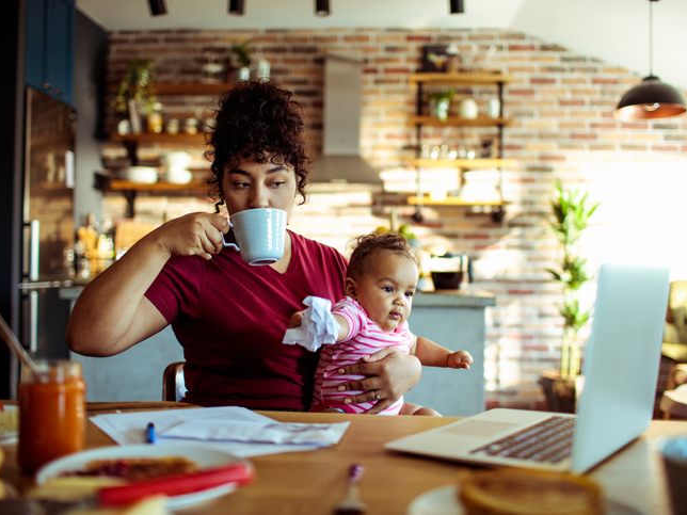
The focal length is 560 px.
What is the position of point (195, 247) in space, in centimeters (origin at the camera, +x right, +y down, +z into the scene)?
(-31, -2, 119)

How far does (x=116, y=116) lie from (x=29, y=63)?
4.65ft

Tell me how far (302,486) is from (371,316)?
2.71ft

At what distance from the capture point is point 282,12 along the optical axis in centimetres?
435

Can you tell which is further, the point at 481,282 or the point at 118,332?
the point at 481,282

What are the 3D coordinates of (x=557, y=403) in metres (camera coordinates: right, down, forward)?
(1.53, 1.04, 3.98)

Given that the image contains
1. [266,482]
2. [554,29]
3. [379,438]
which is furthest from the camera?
[554,29]

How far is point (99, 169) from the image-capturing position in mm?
4750

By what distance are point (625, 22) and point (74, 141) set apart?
401 centimetres

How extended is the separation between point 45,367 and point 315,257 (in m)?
0.94

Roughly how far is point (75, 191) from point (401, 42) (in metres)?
2.85

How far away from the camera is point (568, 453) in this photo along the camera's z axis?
74 centimetres

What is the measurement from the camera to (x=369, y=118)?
466 centimetres

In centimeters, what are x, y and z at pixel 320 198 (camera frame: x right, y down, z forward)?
(-19, -49, 467)

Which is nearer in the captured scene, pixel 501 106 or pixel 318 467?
pixel 318 467

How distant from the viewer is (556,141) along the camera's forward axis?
4.58m

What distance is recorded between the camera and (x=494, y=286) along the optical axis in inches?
180

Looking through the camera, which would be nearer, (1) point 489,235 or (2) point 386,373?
(2) point 386,373

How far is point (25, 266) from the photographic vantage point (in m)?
3.32

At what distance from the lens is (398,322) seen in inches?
57.0

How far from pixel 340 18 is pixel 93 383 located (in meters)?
3.32

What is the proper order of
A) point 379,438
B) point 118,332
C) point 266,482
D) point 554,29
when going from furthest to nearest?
point 554,29
point 118,332
point 379,438
point 266,482

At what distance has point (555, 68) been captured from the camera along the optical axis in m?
4.59
